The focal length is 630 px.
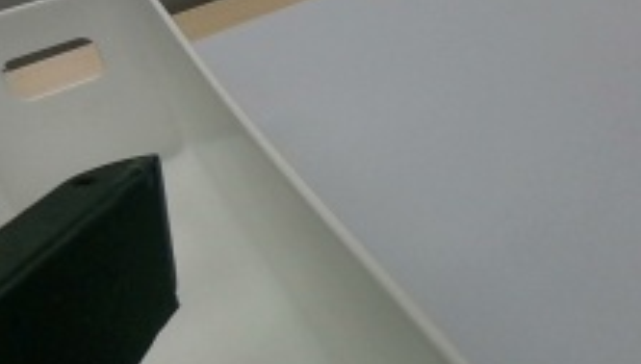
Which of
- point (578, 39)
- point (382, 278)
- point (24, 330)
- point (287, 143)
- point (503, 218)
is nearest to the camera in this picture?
point (24, 330)

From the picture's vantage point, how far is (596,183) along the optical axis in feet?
0.93

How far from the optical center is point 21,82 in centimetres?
46.0

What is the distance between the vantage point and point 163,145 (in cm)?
34.8

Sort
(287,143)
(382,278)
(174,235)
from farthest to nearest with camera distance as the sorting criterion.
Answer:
(287,143) → (174,235) → (382,278)

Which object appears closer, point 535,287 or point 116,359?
point 116,359

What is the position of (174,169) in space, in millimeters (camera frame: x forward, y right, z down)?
(339, -73, -8)

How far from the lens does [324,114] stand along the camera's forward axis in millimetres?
359

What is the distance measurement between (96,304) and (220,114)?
6.01 inches

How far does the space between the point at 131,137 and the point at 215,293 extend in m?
0.11

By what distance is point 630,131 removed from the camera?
305mm

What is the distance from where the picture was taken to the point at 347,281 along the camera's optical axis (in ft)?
0.56

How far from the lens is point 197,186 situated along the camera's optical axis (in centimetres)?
32.5

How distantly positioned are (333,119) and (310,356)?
15.1cm

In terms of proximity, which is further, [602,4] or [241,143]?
[602,4]

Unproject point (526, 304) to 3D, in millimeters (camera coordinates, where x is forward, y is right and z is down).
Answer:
(241, 81, 48)

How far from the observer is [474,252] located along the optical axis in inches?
10.42

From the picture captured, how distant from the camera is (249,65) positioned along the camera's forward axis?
1.357 ft

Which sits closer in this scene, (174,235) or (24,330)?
(24,330)

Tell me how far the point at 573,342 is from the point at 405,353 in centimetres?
10.5

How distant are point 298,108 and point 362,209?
0.314 feet

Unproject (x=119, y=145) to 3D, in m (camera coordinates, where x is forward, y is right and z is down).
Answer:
(0.340, -0.101, -0.019)

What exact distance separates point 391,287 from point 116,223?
7.4 centimetres
